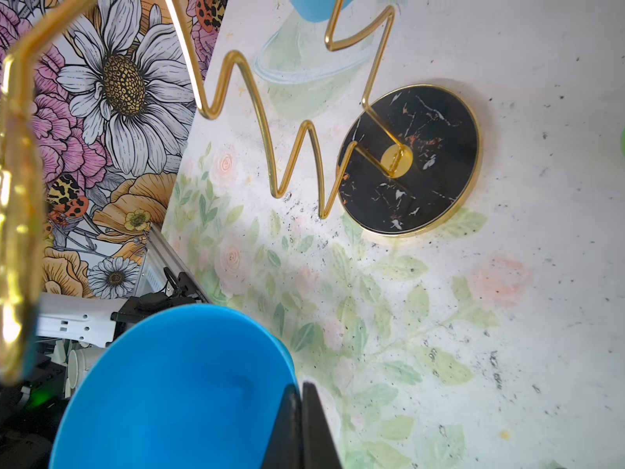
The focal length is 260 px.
Distance of the spot at pixel (534,414) from the lens? Tell me briefly.
Answer: That's 22.7 cm.
From where this photo was taken, how far away is the spot at pixel (356,83)? Tell me briefly.
Answer: Looks like 36.4 cm.
For the spot at pixel (478,229) and the spot at pixel (319,327), which is farther from the camera? Tell me briefly.
Answer: The more distant is the spot at pixel (319,327).
Tell me which of the spot at pixel (282,39) and the spot at pixel (473,140) is more distant from the lens. Tell me briefly.
Answer: The spot at pixel (282,39) is the more distant one.
Distance, the spot at pixel (356,83) to the spot at pixel (473,140)? Tell me briefly.
Answer: 17.6 cm
How far away does the spot at pixel (228,285) sit from the point where this was shot? Tell me briefly.
Answer: Close to 48.1 cm.
How much is the distance from the spot at pixel (228,285) to the spot at pixel (282,39)? Tell me briefly.
Answer: approx 41.2 cm
